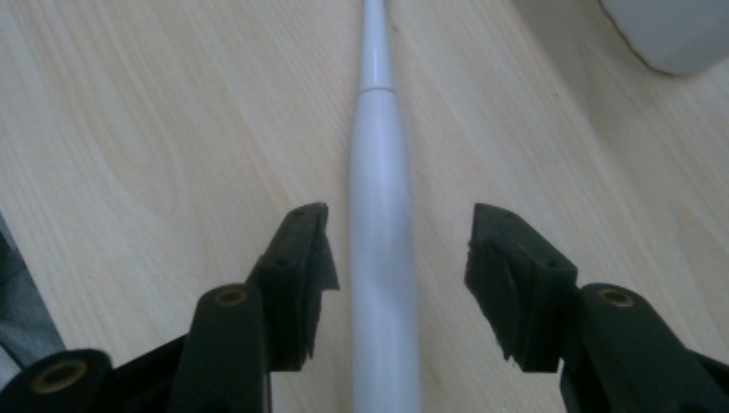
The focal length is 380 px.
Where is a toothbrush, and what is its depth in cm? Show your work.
Location: (379, 258)
Edge pixels: (351, 207), (409, 206)
Apparent size = sqrt((409 - 351)^2 + (207 - 206)^2) = 58 px
True size ≈ 2.3 cm
Depth = focal length * true size / apparent size = 380 * 2.3 / 58 = 15.1 cm
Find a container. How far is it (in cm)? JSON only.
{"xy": [678, 33], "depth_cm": 14.5}
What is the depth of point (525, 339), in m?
0.074
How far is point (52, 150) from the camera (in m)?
0.165
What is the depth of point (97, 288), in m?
0.158
